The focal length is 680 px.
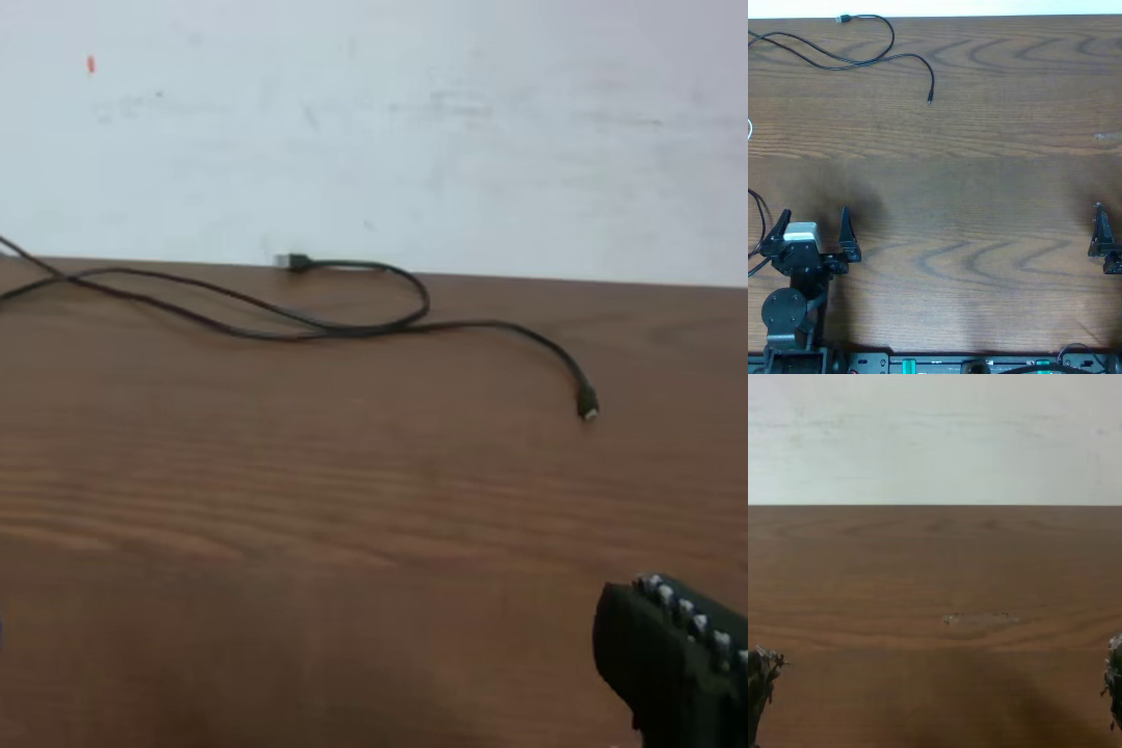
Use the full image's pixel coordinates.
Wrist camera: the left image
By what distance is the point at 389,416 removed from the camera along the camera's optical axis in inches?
16.71

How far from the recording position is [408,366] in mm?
479

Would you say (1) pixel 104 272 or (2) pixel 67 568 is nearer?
(2) pixel 67 568

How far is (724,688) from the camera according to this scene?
0.07 meters

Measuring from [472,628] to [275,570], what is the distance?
0.09 meters

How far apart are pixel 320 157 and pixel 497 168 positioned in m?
0.15

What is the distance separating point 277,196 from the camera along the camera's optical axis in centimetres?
58.1

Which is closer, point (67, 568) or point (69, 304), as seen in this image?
point (67, 568)

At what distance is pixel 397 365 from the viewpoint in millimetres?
481

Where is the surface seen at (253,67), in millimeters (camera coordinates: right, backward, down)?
(-97, -527, -243)

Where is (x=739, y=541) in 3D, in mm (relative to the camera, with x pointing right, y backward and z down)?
(183, -360, 85)

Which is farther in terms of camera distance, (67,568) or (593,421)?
(593,421)

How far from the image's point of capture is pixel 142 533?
12.64 inches

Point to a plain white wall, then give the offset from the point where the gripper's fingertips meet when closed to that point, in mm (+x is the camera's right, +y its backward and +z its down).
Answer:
(505,104), offset (115, -458, -249)

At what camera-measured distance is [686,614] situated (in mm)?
83

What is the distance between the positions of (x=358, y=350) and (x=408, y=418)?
0.292 ft

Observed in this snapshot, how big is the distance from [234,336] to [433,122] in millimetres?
240

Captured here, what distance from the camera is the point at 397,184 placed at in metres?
0.58
